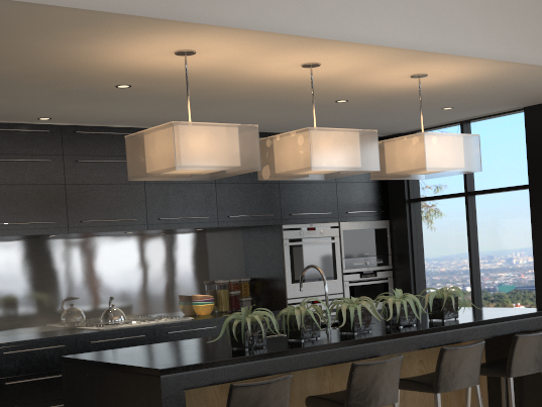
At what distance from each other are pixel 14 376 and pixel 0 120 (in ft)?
6.48

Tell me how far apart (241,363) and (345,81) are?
8.27 ft

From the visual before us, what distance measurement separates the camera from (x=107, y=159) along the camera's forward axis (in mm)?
7542

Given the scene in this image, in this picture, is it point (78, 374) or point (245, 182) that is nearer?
point (78, 374)

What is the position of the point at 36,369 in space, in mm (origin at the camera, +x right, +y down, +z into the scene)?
(-1840, 1305, 7021)

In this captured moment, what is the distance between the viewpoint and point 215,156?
4.82m

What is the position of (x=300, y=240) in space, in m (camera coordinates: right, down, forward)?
(0.29, 0.37, 8.66)

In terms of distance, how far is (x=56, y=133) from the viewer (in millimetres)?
7299

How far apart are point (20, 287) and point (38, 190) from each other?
103 centimetres

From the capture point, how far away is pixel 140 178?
516 cm

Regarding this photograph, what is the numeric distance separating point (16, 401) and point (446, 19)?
427 cm

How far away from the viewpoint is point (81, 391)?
4916 mm

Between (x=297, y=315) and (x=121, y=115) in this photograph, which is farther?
(x=121, y=115)

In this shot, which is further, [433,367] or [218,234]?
[218,234]

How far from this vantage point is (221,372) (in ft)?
14.4

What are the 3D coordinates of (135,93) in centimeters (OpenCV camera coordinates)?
(-92, -75, 623)

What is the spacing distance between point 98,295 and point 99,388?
136 inches

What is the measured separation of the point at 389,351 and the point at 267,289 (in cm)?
377

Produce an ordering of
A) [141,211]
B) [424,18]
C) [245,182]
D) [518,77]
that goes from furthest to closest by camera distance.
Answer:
[245,182] → [141,211] → [518,77] → [424,18]

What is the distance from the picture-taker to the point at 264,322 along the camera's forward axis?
484cm

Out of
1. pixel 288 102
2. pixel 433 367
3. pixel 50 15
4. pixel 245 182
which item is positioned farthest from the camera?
pixel 245 182

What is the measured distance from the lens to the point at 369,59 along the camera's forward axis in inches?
219

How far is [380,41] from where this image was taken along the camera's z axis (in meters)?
5.22
